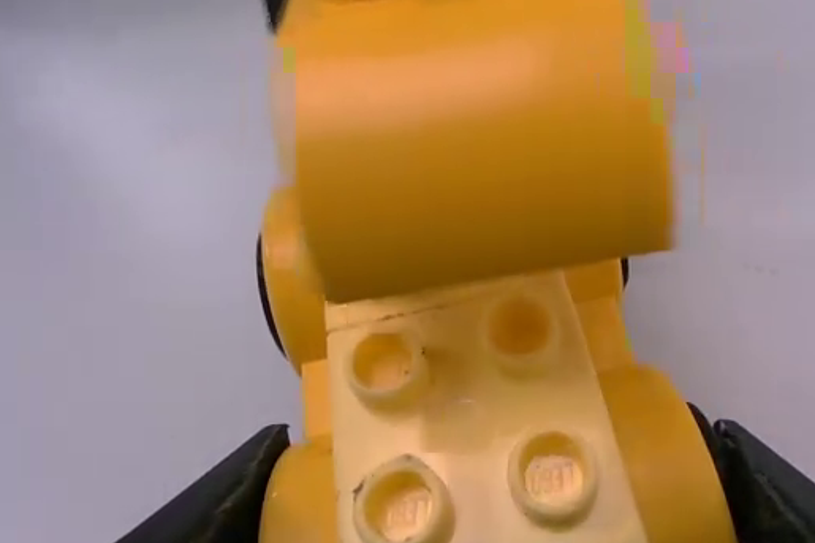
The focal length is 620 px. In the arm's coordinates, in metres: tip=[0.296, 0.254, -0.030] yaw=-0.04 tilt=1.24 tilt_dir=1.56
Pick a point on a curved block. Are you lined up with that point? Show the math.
Curved block: pixel (475, 148)
Where the gripper would land if it went straight down: (504, 459)
Error right in the image: about 0.003 m
Error up in the image: about -0.001 m
Image right, in the arm's axes = (cos(yaw), sin(yaw)) = (cos(-0.04), sin(-0.04)) = (0.999, -0.040)
Image up, in the arm's axes = (-sin(yaw), cos(yaw)) = (0.040, 0.999)
Move = error right * image right + error up * image up = 0.003 * (0.999, -0.040) + (-0.001) * (0.040, 0.999) = (0.003, -0.001) m
Goal = tip + move = (0.296, 0.254) + (0.003, -0.001) = (0.299, 0.253) m
Distance to move = sqrt(0.003^2 + (-0.001)^2) = 0.003 m
Lined up (within 0.02 m)? 0.003 < 0.02, so yes
